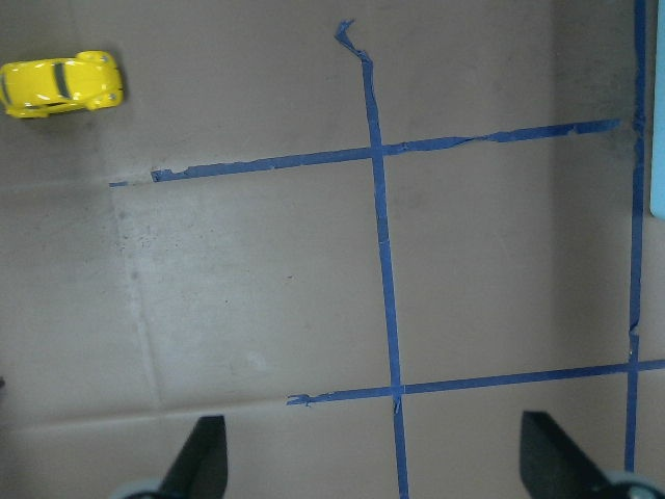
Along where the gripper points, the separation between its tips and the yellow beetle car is 26 cm.
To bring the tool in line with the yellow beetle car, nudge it left.
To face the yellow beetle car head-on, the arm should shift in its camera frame up.
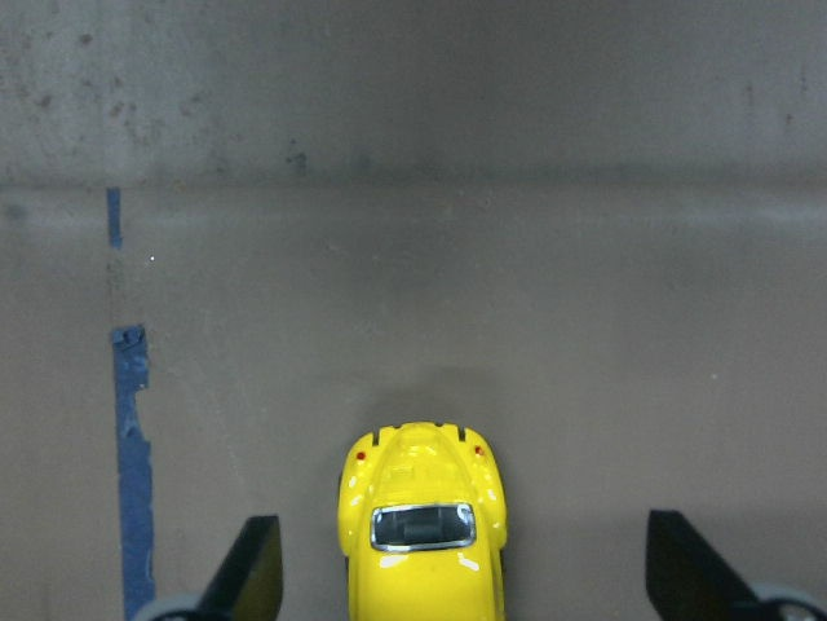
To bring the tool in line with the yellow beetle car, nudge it left.
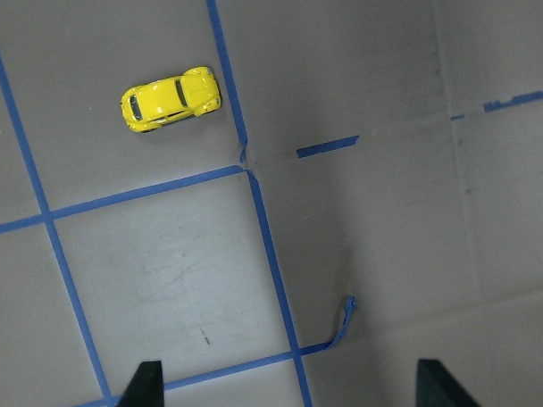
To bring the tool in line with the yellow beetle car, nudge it left.
